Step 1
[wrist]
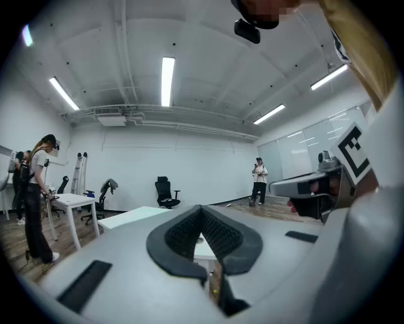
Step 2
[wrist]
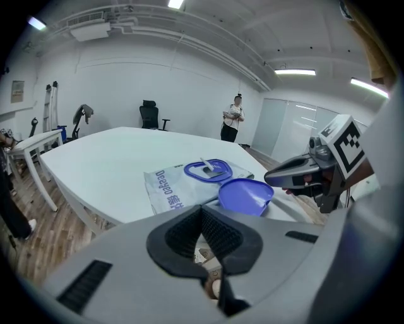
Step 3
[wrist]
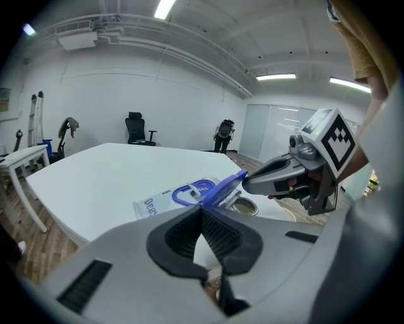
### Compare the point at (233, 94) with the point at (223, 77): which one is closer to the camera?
the point at (223, 77)

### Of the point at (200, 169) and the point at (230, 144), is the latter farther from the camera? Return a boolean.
true

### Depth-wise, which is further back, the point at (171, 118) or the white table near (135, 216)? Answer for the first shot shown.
the point at (171, 118)

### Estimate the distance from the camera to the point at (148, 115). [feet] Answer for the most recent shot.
about 7.2 feet

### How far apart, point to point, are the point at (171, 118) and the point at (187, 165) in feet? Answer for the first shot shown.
about 6.0 feet

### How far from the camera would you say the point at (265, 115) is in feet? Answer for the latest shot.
about 11.0 feet

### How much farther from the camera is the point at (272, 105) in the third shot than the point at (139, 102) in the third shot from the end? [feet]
1.7 feet

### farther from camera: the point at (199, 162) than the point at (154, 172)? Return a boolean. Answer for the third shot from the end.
true

